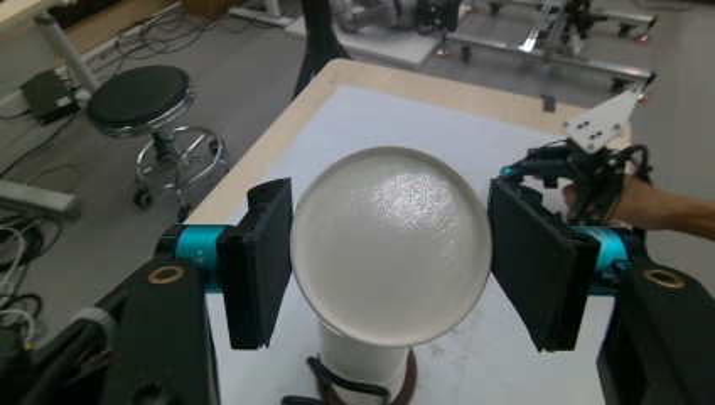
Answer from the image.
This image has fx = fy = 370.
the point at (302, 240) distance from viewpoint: 9.3 centimeters.
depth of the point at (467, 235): 9.4 centimeters.
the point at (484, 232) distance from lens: 9.4 centimeters.
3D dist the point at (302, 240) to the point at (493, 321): 38.8 centimeters.
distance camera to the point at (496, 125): 62.5 centimeters.
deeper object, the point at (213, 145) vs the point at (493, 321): The point at (213, 145).
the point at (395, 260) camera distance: 9.2 centimeters.
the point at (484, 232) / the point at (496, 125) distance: 58.5 centimeters.
